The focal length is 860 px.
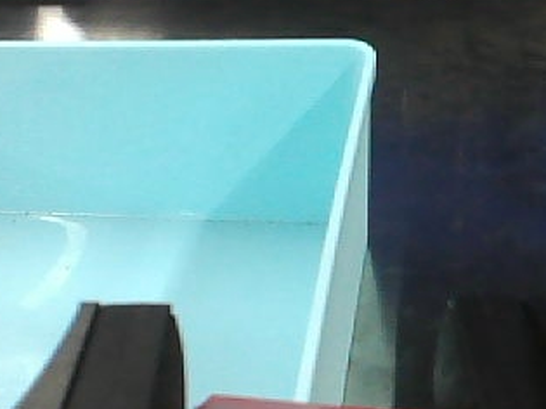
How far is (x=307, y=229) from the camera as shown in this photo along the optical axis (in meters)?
0.429

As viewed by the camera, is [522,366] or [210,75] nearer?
[522,366]

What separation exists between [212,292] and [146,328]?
30.0 cm

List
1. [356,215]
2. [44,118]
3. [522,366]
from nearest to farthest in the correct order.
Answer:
1. [522,366]
2. [356,215]
3. [44,118]

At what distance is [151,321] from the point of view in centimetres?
10.8

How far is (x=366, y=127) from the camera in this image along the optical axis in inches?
13.98

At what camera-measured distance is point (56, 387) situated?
9.6 cm

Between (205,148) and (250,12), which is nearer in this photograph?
(205,148)

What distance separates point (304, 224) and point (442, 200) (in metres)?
0.072

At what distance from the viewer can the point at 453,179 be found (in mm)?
448

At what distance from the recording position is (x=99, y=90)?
1.335 ft

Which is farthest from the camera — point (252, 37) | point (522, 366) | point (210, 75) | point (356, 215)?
point (252, 37)

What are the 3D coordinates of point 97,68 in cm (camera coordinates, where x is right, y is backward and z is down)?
(-8.1, -40.0, -6.4)

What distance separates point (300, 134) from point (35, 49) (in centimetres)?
13.0

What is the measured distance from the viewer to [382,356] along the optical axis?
14.50 inches

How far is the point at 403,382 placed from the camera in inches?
14.08

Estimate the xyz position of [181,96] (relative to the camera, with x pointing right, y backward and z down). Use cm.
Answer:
(-4.3, -39.9, -5.1)

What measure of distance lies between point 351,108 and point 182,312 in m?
0.121

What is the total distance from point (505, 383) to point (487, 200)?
34.8 centimetres

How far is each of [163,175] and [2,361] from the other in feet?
0.367

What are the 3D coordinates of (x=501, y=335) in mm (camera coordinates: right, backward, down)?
(27, -103, 15)

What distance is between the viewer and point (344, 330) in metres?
0.324

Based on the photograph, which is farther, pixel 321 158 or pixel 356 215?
pixel 321 158
